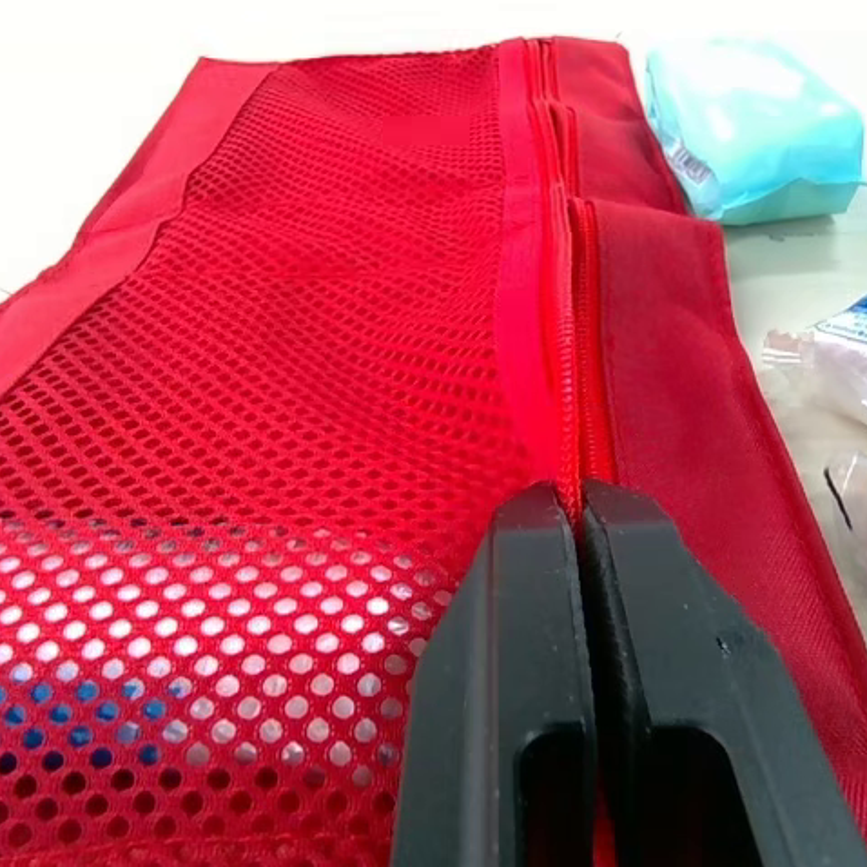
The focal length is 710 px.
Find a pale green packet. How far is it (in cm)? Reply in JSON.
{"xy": [759, 136], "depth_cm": 18.6}
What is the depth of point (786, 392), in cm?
15.9
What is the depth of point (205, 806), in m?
0.085
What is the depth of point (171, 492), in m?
0.116
